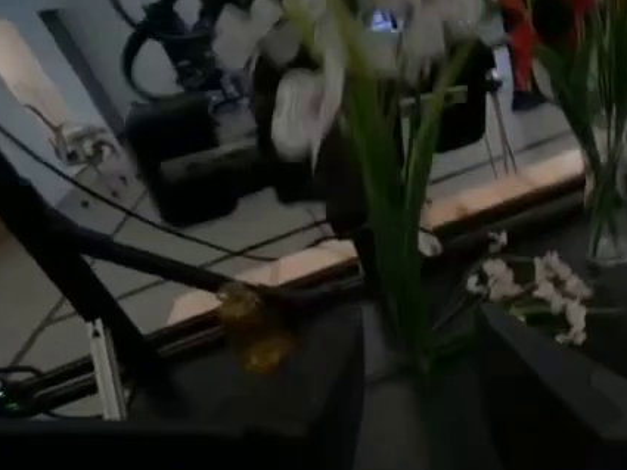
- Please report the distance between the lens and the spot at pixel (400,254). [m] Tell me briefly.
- 0.200 m from the camera.
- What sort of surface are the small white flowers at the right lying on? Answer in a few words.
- A dark, flat tabletop
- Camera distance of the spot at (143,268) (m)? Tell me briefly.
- Around 0.620 m.
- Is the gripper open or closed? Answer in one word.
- Open
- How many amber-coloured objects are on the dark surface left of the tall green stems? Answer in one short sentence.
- There is one amber-coloured object.
